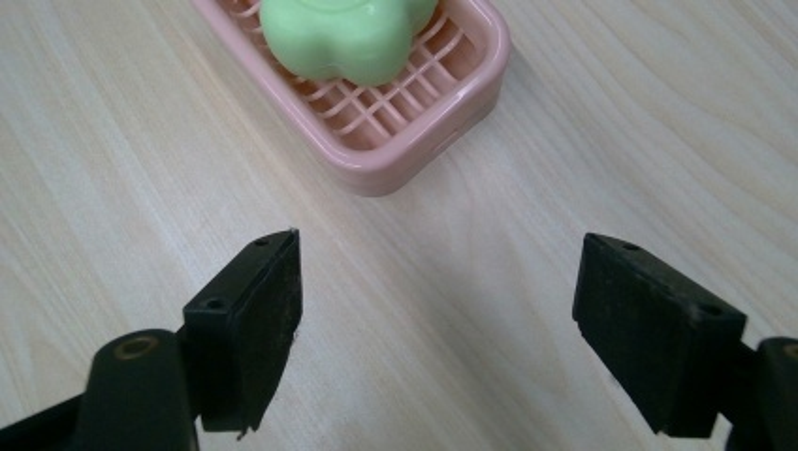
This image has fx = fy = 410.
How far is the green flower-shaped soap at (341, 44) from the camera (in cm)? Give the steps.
Real size ≈ 4.9 cm
Opposite edges: (268, 44), (411, 44)
Size in the image = 411 − 268 = 143 px
Depth = focal length × real size / size in the image = 410 × 4.9 / 143 = 14.0 cm
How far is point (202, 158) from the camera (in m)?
0.183
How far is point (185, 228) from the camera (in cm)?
17.9
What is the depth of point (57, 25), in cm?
19.7
